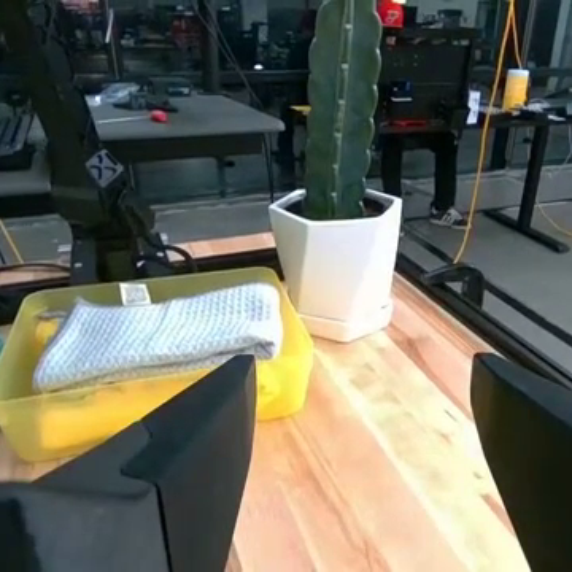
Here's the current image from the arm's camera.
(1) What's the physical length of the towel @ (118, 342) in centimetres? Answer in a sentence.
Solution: The real-world length of the towel @ (118, 342) comes to approximately 19.4 centimetres.
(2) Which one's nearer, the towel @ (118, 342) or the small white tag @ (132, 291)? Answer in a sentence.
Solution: Of the towel @ (118, 342) and the small white tag @ (132, 291), the lower depth value goes to the towel.
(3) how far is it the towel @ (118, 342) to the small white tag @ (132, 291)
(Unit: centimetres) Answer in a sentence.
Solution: A string stretched from the towel @ (118, 342) to the small white tag @ (132, 291) would measure 8.5 centimetres.
